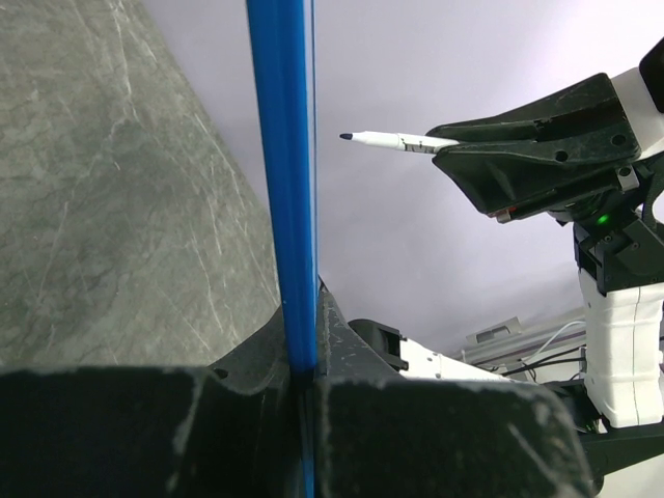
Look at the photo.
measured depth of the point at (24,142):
0.31m.
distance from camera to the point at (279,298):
0.60m.
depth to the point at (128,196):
0.39m.
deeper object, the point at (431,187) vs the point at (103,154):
The point at (431,187).
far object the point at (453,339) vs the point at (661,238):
The point at (453,339).
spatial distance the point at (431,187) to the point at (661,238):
0.36m.
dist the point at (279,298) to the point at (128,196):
0.27m.
